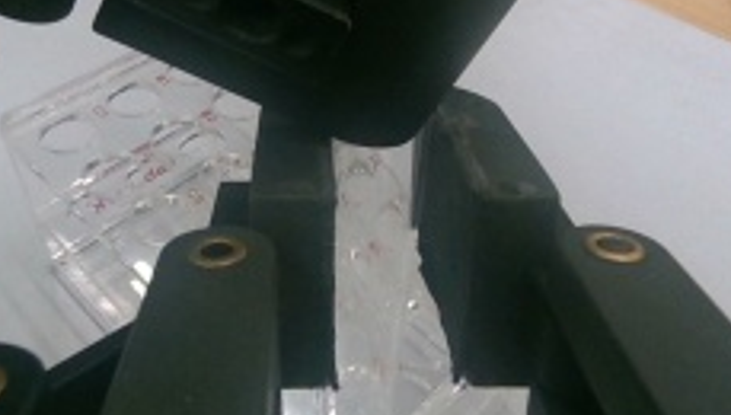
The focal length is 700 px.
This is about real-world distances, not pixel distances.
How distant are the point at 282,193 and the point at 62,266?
20.9 centimetres

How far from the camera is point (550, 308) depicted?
7.9cm

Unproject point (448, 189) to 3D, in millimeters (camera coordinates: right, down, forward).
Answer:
(10, -2, 89)

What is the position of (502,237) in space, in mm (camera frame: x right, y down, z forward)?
(15, 3, 80)

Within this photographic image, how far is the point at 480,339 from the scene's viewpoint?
8.5 cm

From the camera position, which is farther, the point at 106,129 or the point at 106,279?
the point at 106,279

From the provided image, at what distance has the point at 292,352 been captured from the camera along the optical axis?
0.083 metres

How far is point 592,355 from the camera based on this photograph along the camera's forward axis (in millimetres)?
67

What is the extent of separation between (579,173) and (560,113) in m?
0.041

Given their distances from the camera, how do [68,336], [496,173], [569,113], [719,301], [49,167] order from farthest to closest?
[569,113]
[719,301]
[68,336]
[49,167]
[496,173]

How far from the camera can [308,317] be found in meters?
0.082

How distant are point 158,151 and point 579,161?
7.66 inches

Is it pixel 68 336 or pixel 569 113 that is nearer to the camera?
pixel 68 336

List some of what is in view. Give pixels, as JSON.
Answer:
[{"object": "clear plastic rack", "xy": [132, 167]}]

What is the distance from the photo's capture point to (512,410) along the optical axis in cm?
23.7

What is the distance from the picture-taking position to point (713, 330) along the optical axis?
0.065 m

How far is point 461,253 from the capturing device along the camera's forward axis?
8.4 centimetres

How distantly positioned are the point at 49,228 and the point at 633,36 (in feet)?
1.037
